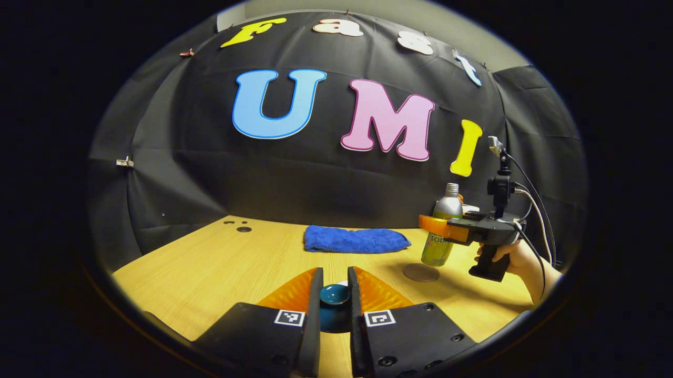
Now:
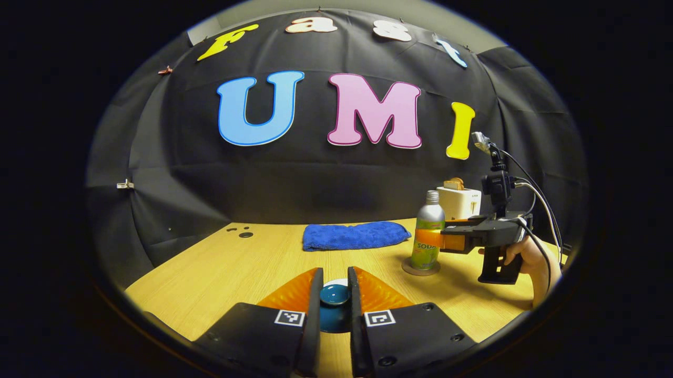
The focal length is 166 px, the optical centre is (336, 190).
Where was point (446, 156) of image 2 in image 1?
[450, 172]
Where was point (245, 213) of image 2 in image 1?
[244, 207]
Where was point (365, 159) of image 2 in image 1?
[373, 167]
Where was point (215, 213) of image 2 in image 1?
[213, 204]
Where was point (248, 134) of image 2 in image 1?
[262, 127]
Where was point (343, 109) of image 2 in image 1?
[359, 114]
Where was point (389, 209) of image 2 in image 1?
[390, 218]
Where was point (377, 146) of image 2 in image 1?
[387, 155]
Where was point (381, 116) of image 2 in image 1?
[395, 126]
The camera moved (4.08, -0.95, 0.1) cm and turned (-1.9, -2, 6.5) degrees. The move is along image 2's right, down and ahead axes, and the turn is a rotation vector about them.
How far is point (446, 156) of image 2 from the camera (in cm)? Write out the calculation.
Same point in image 1: (450, 172)
Lens distortion: too large to triangulate
Estimated depth ≈ 60.7 cm
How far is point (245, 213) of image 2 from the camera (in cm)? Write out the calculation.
Same point in image 1: (244, 207)
Lens distortion: too large to triangulate
Estimated depth ≈ 59.1 cm
